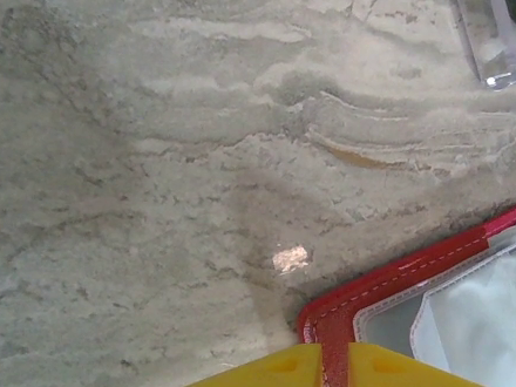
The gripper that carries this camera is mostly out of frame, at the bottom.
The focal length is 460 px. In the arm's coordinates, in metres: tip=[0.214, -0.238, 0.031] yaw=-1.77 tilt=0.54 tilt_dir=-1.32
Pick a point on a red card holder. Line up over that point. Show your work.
Red card holder: pixel (326, 318)
Going straight down, the gripper lands at: (298, 330)
Error right in the picture ≈ 0.007 m
Error up in the picture ≈ 0.001 m
Picture right, in the arm's axes = (cos(yaw), sin(yaw)) = (cos(-1.77), sin(-1.77)) = (-0.198, -0.980)
Picture up, in the arm's axes = (-sin(yaw), cos(yaw)) = (0.980, -0.198)
Move = error right · picture right + error up · picture up = 0.007 · (-0.198, -0.980) + 0.001 · (0.980, -0.198) = (0.000, -0.007) m
New position = tip + move = (0.214, -0.238) + (0.000, -0.007) = (0.214, -0.245) m
Distance to move = √(0.000² + (-0.007)²) = 0.007 m
Already lined up (within 0.02 m)? 0.007 < 0.02, so yes
